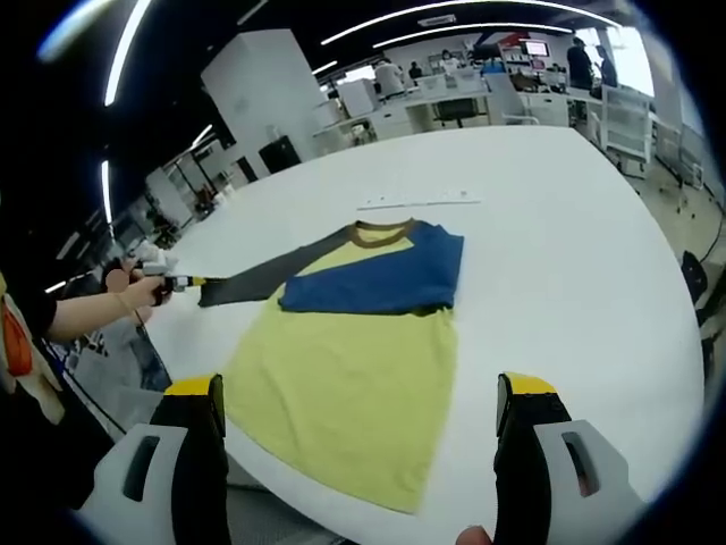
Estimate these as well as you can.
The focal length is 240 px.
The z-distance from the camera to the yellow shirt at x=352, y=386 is 26.8 cm.
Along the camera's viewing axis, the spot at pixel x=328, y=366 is 30.1 cm out.
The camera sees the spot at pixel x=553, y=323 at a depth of 21.5 cm.
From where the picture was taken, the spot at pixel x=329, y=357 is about 31.0 cm away.
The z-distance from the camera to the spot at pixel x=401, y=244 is 41.7 cm.
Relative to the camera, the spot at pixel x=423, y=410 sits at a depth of 21.6 cm.
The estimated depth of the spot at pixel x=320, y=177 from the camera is 90.7 cm.
